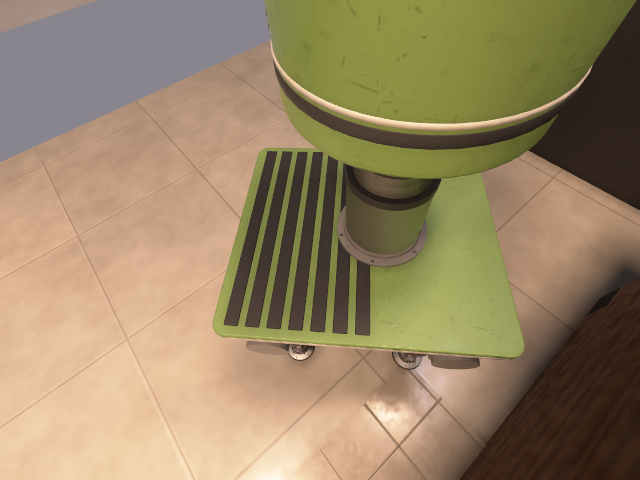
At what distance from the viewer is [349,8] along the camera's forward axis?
0.21m

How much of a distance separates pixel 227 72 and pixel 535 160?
1.87 m

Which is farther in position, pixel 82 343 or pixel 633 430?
pixel 82 343

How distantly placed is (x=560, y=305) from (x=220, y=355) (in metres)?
1.21

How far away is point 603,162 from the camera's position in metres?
1.29

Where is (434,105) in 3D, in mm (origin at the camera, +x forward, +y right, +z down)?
(246, 91, -107)

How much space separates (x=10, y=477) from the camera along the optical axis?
91.4 centimetres

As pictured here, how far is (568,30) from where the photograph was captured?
0.678 ft

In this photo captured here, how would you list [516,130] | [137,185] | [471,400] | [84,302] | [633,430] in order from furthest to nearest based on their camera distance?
[137,185] → [84,302] → [471,400] → [633,430] → [516,130]

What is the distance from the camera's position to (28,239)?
4.534 ft

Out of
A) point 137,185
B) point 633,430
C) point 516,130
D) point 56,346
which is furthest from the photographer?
point 137,185

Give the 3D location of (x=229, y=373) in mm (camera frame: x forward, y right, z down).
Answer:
(1035, -304, 448)

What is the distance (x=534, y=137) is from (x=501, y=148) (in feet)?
0.15

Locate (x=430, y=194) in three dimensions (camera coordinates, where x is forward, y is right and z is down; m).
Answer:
(0.498, 0.178, -0.073)

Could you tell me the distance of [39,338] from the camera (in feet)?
3.73

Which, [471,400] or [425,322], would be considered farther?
[471,400]

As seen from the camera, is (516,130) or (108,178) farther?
(108,178)

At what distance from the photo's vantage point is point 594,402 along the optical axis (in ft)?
2.05

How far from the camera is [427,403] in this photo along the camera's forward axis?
0.95 meters

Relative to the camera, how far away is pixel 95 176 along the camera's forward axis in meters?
1.57

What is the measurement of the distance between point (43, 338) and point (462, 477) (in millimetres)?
1465

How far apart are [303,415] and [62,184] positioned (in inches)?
63.39

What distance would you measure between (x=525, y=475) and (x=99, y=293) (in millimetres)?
1441
